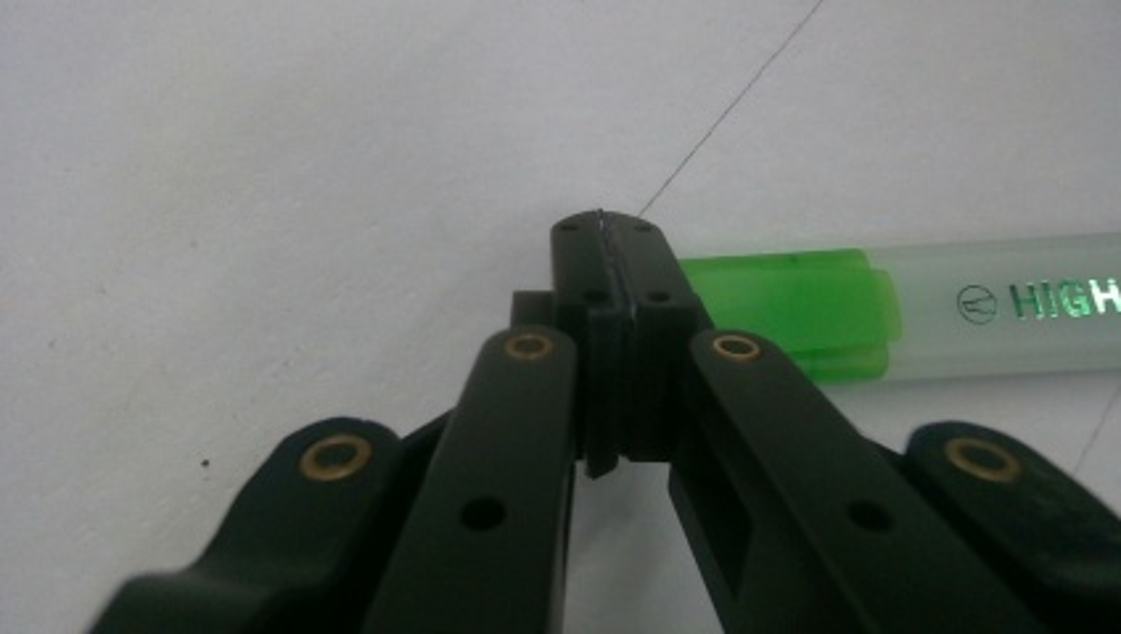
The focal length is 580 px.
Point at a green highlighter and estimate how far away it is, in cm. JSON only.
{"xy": [974, 310], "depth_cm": 9.8}
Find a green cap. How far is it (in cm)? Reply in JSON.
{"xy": [810, 299], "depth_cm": 9.9}
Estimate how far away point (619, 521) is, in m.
0.10
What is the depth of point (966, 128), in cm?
12.1
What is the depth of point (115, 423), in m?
0.10
